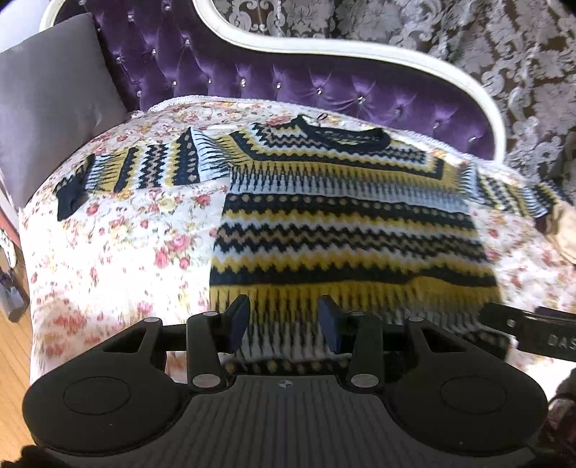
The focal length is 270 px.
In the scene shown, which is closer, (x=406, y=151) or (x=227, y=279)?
(x=227, y=279)

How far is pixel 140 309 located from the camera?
28.0cm

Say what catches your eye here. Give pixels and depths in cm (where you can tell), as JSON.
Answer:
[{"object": "purple tufted sofa", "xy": [288, 82], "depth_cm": 52.7}, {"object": "grey cushion", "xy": [54, 108]}, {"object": "floral cover", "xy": [118, 259], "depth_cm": 29.9}, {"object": "knitted sweater", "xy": [345, 230], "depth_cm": 32.3}]

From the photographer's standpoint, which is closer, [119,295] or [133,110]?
[119,295]

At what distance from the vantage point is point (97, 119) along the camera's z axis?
43.4cm

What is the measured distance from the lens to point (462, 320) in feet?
0.816

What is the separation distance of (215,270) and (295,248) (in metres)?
0.091

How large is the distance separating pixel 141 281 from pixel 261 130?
0.320 metres

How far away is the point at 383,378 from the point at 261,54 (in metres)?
0.653

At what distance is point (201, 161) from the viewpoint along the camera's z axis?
384 mm

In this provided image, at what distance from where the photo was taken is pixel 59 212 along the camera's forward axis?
32.2 cm

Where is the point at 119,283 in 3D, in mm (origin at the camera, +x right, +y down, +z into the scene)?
(-208, 54, 290)

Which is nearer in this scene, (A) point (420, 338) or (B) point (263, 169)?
(A) point (420, 338)

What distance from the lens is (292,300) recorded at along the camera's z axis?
0.879 ft

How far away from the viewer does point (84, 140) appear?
16.84 inches

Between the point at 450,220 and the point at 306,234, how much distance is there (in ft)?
0.751

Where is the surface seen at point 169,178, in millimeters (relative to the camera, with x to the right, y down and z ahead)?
(-173, -94, 369)

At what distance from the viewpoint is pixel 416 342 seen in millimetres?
74
